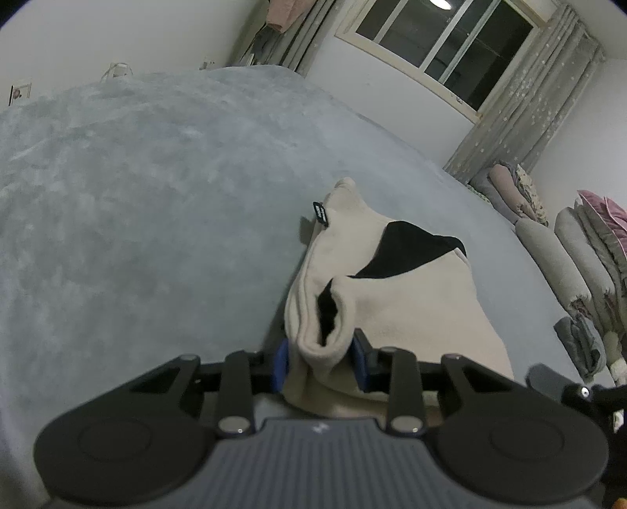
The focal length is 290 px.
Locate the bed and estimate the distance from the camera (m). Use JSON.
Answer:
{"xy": [137, 196], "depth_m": 0.177}

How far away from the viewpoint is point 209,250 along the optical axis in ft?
0.602

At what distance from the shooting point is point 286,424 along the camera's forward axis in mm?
61

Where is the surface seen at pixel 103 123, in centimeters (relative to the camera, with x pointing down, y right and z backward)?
(-14.7, -21.9, -20.2)

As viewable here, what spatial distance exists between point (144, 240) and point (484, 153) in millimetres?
2567

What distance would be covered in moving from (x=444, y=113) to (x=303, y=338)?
99.46 inches

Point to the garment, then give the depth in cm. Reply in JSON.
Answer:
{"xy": [392, 298], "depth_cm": 18.0}

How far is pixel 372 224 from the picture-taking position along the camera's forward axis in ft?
0.809

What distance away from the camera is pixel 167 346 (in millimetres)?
123

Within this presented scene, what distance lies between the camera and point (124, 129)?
0.216 m

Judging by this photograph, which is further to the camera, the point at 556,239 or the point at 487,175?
the point at 487,175

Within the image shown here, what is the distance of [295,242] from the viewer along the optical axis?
0.238m

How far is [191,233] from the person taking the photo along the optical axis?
184 mm

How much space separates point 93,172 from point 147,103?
18.6 centimetres

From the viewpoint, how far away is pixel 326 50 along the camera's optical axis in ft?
5.944

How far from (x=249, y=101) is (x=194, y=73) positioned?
0.165m

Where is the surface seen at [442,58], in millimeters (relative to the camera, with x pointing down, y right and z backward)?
(-1801, 1032, -1835)

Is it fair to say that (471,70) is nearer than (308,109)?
No

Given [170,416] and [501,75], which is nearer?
[170,416]
